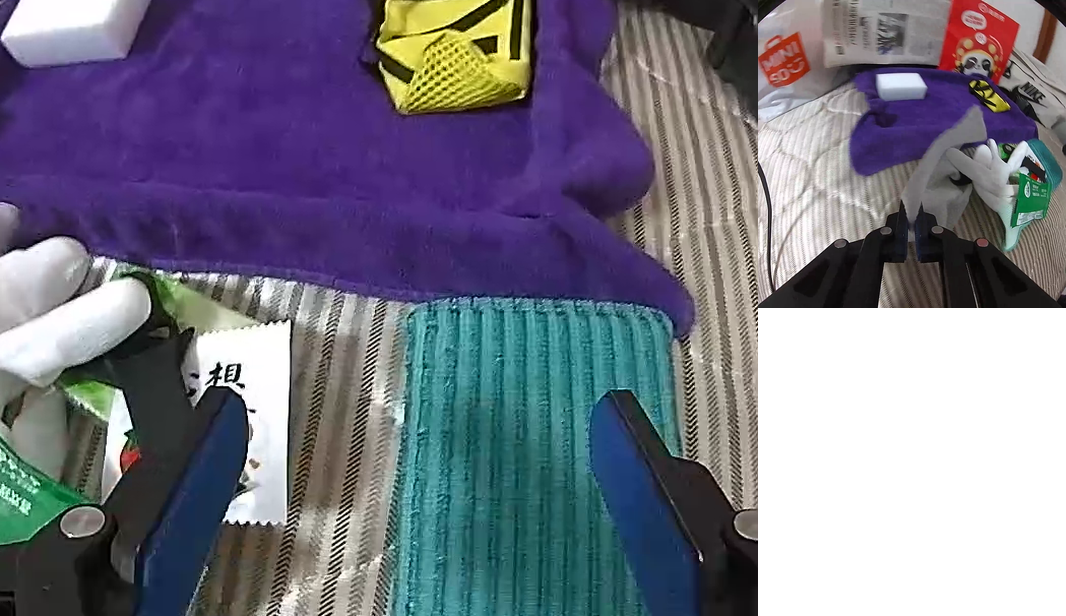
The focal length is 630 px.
Prompt: Q: distance between the surface at <70, 497> and the surface at <228, 188>?
Response: 143 mm

Prompt: depth of the surface at <228, 188>
Response: 254 mm

Prompt: i need the depth for the surface at <502, 20>
Response: 256 mm

Prompt: Please report the distance between the lens and the surface at <355, 308>.
Response: 225 mm

